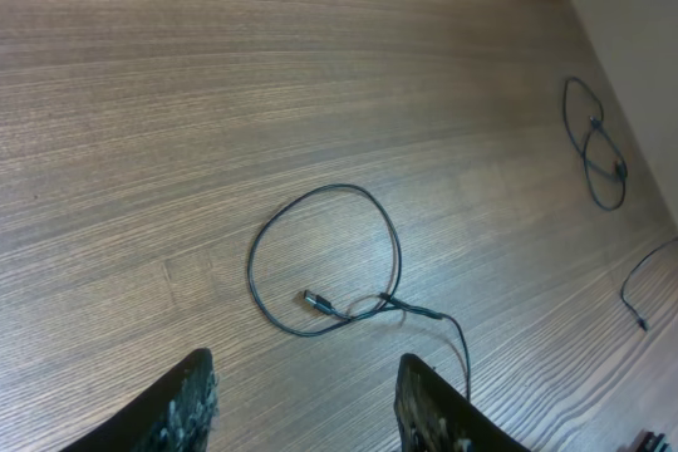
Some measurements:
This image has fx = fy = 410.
gripper advance to level with the small plug at (317, 300) (centimetres):
24.4
the small plug at (317, 300) side-to-side offset (centimetres):
right: 0.6
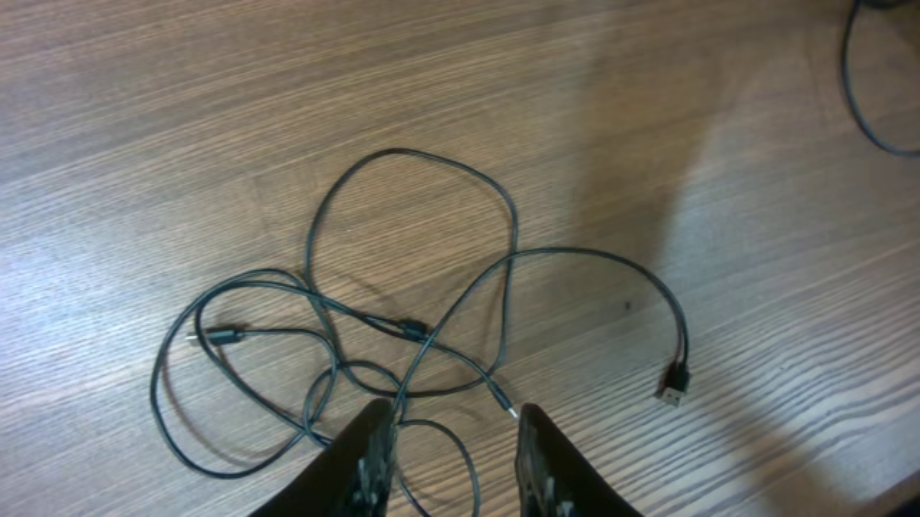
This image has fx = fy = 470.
gripper advance to level with the small plug at (679, 374) (centimetres):
21.9
the small plug at (679, 374) side-to-side offset (centimetres):
right: 17.2
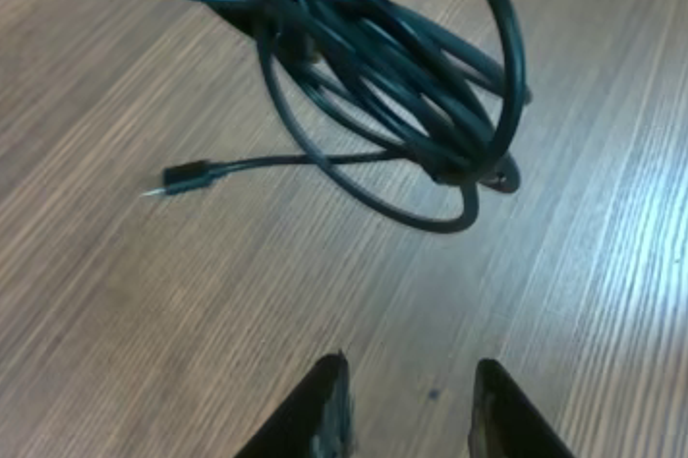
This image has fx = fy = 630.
gripper advance to level with the small plug at (188, 176) (centimetres):
19.2
the small plug at (188, 176) side-to-side offset (centimetres):
left: 10.8
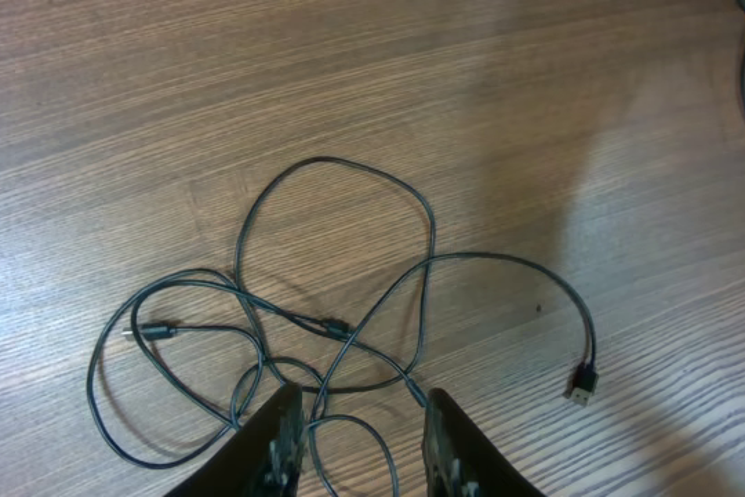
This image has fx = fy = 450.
gripper advance to level with the small plug at (584, 381) (centimetres):
21.0
the small plug at (584, 381) side-to-side offset (centimetres):
right: 17.7
